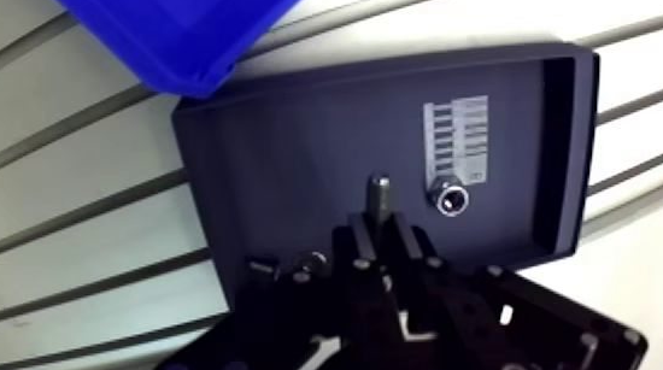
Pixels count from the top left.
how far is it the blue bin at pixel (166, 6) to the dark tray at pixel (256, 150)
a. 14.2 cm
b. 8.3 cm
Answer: b
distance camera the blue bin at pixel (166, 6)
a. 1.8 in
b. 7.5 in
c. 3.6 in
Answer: b
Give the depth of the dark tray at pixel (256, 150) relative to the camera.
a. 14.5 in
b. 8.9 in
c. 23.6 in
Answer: b
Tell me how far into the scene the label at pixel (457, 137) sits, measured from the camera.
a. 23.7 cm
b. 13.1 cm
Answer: a
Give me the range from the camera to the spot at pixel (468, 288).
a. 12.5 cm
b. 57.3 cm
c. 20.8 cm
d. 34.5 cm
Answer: a
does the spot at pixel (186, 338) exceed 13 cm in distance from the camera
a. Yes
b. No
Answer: a
